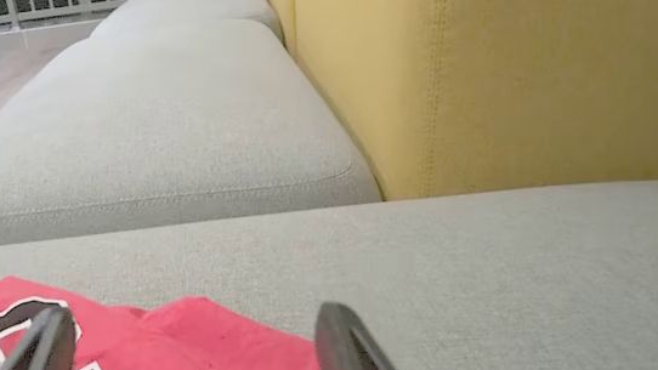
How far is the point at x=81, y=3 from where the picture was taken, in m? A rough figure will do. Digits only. 3.85
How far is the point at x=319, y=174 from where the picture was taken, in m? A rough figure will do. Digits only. 0.66
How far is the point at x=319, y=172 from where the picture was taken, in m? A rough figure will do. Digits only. 0.66
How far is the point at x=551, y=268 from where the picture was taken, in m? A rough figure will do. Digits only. 0.39
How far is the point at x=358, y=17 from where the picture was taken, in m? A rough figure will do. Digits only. 0.82
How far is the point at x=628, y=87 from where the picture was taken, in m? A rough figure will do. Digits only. 0.63
